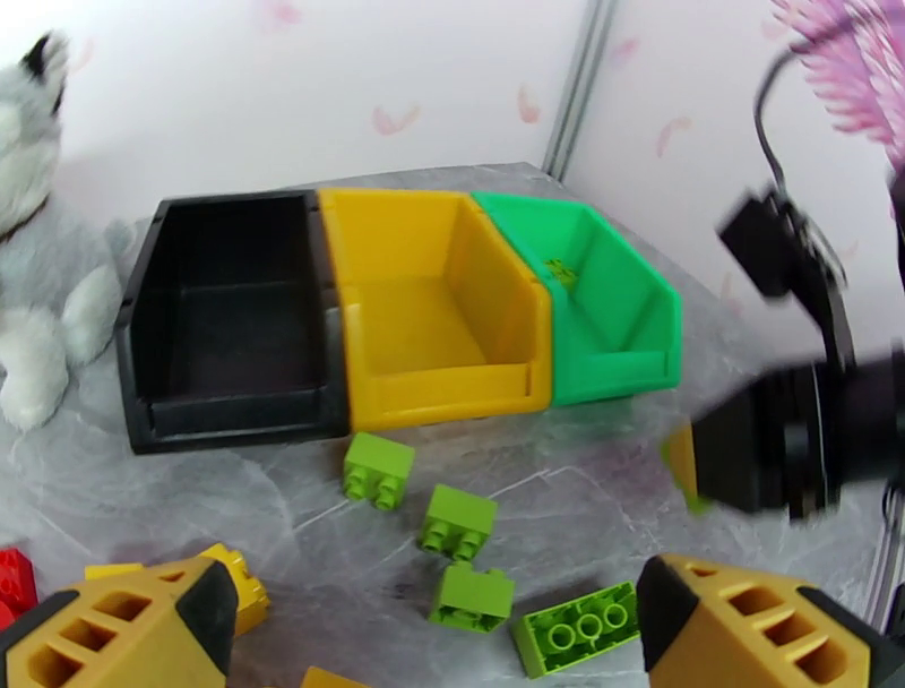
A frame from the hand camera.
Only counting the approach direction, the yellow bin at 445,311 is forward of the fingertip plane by 11.3 in.
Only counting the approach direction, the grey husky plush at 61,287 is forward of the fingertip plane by 6.1 in.
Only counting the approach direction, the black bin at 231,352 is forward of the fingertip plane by 8.2 in.
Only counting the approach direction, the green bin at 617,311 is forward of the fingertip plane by 11.3 in.
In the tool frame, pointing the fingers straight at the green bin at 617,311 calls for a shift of 5.7 in to the right and 2.2 in down.
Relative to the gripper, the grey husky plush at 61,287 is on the left.
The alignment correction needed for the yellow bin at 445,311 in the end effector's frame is 0.2 in to the right and 2.2 in down.
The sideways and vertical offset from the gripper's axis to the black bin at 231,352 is 5.5 in to the left and 2.0 in down.
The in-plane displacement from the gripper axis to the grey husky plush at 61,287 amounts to 9.3 in to the left and 0.8 in up.
